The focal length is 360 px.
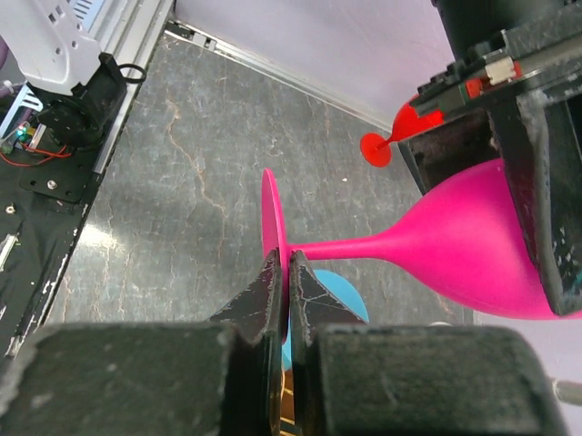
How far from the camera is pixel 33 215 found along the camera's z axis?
435mm

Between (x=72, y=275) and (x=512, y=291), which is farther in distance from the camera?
(x=72, y=275)

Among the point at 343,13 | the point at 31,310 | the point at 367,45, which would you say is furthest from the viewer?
the point at 367,45

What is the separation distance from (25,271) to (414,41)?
686 millimetres

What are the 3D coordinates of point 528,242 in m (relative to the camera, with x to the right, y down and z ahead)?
(0.087, 0.009, 0.128)

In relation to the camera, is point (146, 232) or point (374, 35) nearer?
point (146, 232)

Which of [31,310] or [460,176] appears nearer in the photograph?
[460,176]

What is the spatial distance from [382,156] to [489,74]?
0.61 meters

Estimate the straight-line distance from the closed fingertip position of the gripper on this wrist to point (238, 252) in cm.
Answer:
39.5

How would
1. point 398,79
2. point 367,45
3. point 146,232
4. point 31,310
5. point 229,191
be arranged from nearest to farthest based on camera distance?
point 31,310 < point 146,232 < point 229,191 < point 367,45 < point 398,79

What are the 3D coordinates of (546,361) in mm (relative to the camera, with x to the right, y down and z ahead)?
(409, 228, 561)

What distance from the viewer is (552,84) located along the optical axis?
0.10 meters

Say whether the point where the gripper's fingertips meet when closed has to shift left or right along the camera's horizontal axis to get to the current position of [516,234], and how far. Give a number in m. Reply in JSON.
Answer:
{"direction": "right", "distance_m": 0.090}

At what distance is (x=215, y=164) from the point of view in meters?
0.56

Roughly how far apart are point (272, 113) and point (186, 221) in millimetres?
253

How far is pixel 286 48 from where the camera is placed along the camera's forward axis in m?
0.68

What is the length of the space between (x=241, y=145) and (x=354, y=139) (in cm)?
23.5

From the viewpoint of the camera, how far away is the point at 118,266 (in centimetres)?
46.2

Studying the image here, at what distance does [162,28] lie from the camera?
0.59 m

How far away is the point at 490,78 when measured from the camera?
12.2cm

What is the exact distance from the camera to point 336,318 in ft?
0.26

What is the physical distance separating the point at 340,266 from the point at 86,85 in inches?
17.25

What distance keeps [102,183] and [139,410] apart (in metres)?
0.52

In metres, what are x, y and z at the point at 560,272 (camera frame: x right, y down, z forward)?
(0.095, 0.019, 0.123)

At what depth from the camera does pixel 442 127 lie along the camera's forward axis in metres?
0.21

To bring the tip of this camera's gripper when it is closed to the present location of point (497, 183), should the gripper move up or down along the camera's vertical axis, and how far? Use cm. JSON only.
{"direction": "up", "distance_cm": 3.2}

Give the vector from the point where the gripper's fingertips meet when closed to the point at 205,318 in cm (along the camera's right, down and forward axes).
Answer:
(-11.7, 12.0, 34.0)
